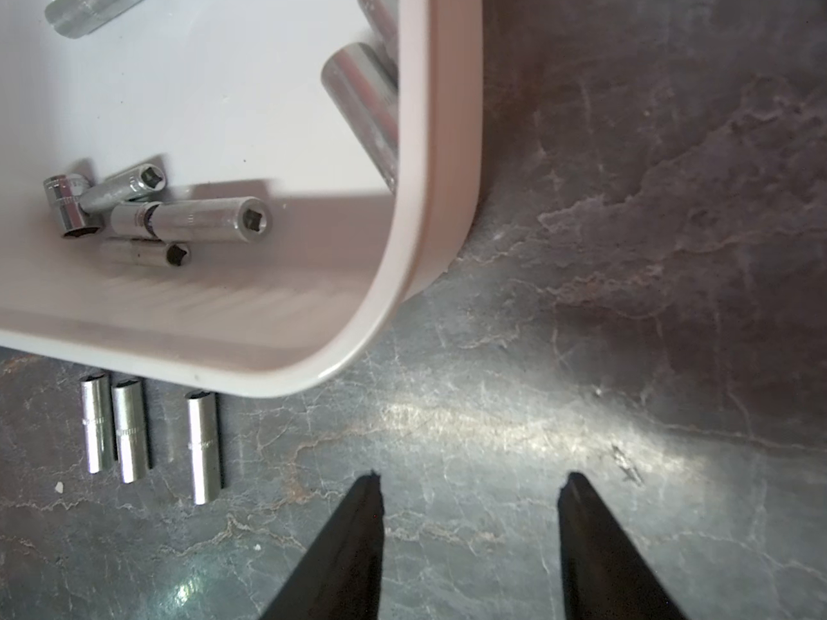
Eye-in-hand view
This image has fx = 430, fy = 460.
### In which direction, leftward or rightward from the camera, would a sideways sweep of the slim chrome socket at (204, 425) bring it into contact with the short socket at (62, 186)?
Leftward

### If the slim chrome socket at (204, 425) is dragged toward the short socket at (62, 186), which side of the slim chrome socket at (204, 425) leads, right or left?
Left

